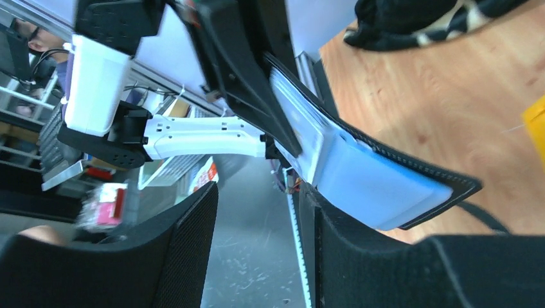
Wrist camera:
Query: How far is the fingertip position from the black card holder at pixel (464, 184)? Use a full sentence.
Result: Measured at the fingertips, my distance to the black card holder is 11.6 centimetres.
